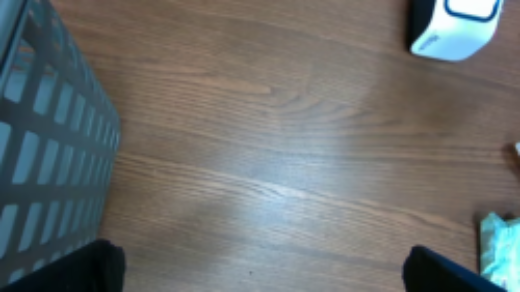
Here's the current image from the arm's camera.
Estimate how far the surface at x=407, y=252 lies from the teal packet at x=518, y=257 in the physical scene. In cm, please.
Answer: Roughly 13.8 cm in a straight line.
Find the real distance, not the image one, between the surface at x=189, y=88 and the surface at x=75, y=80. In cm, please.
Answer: I get 19.5 cm.
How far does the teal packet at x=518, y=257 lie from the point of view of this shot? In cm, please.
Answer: It's roughly 37.6 cm from the lens.
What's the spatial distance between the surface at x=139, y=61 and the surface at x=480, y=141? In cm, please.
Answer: It comes to 47.8 cm.
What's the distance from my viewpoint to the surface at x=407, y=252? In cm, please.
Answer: The surface at x=407, y=252 sits about 38.5 cm away.
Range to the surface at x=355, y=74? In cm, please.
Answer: Its depth is about 41.5 cm.
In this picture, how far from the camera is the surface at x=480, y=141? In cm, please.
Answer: The camera is 42.6 cm from the surface at x=480, y=141.
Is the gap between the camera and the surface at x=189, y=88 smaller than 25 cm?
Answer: No
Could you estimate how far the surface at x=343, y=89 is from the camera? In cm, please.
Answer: Its depth is about 40.9 cm.
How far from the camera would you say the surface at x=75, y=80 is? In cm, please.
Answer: It's roughly 18.9 cm from the lens.
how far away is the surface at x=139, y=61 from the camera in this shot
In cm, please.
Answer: About 37.7 cm.
